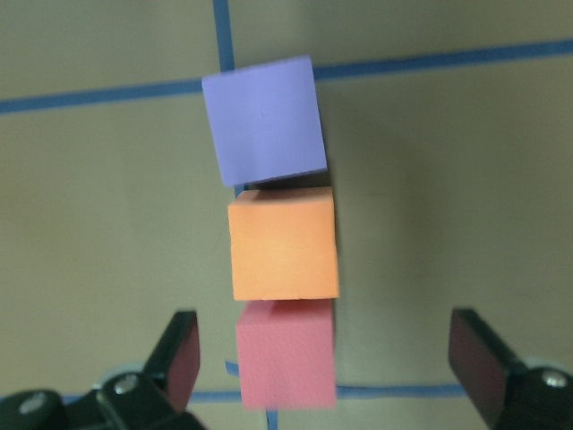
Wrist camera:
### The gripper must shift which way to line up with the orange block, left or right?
left

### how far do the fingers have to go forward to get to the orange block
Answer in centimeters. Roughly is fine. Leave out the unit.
8

